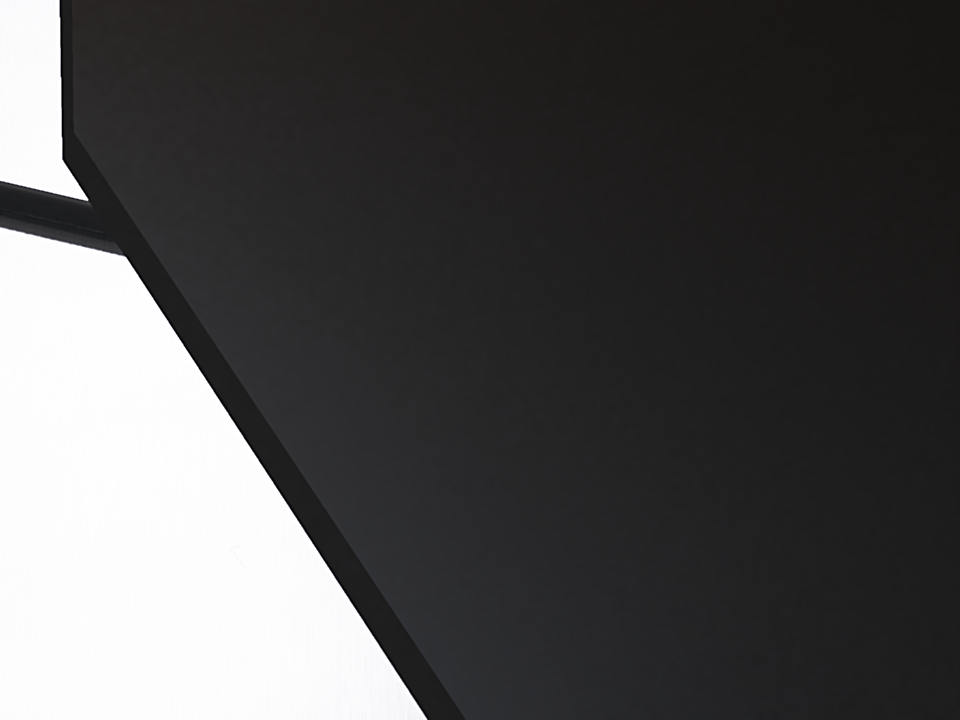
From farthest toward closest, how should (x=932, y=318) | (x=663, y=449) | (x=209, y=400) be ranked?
(x=209, y=400) > (x=663, y=449) > (x=932, y=318)

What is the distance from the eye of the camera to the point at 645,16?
35.2 cm

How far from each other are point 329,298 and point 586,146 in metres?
0.100

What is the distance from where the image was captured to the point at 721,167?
34.2 centimetres

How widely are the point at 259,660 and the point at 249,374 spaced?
101mm

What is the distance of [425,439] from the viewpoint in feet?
1.442

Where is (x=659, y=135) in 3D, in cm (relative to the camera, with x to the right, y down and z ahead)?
(2.0, -2.5, 35.4)

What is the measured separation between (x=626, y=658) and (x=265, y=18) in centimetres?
12.6

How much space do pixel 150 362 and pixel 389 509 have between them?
22.1cm

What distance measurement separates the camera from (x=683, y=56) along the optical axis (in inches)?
13.59

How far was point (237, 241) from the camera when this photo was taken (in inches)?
19.65

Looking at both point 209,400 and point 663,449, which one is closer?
point 663,449

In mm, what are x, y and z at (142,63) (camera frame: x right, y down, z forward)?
(-56, -49, 527)

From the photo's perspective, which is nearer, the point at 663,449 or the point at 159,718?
the point at 663,449

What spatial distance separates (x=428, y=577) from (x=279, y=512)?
18.4 centimetres

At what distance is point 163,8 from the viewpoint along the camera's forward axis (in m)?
0.511

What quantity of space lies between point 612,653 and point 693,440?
0.143 feet

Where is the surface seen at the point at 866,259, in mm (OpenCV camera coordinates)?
(39, -10, 317)

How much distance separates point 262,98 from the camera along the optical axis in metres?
0.475

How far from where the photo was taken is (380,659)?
0.595 m

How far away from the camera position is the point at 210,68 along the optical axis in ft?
1.624

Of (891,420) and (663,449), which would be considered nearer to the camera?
(891,420)

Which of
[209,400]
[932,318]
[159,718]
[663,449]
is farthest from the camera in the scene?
[209,400]
